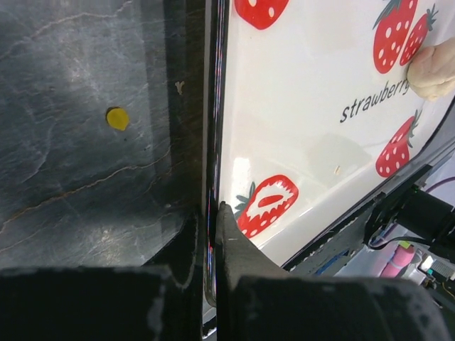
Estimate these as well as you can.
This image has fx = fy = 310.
Input: how far is the dough in front of gripper along the direction its pointing
Output: 5.1 inches
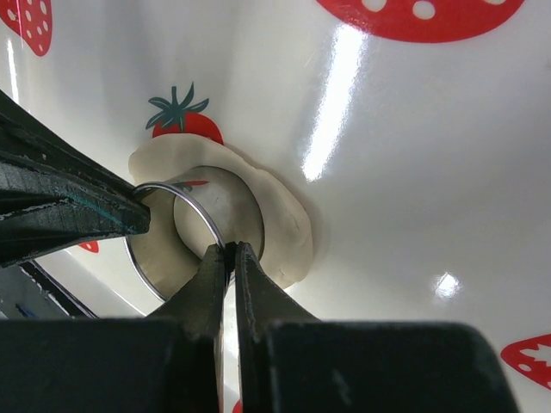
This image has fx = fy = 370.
Input: how far is the pale cream dough at (177, 152) in front of gripper along the direction its pointing
Output: 2.0 inches
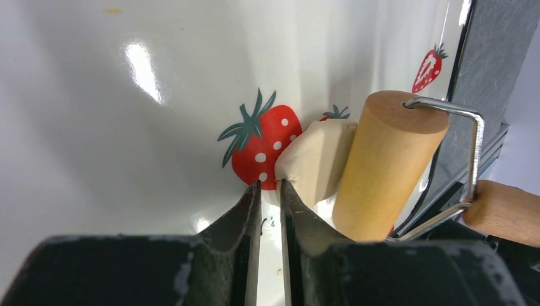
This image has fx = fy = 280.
Input: how far is the dough in front of gripper along the direction its pointing
Output: 0.5 inches
